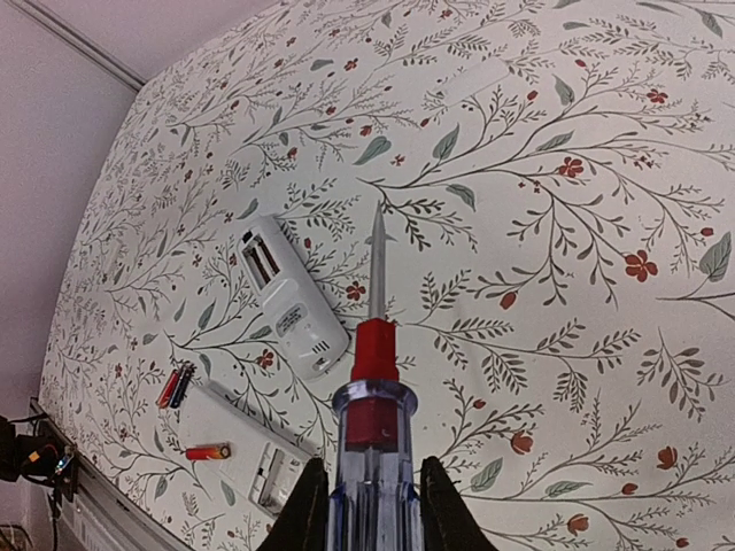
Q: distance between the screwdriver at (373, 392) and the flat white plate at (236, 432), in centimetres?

19.8 cm

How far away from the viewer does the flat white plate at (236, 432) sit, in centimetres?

25.3 cm

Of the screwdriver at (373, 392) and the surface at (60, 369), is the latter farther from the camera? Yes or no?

yes

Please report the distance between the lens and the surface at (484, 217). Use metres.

0.236 m

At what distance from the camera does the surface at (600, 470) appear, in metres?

0.158 m

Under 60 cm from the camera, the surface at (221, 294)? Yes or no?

yes

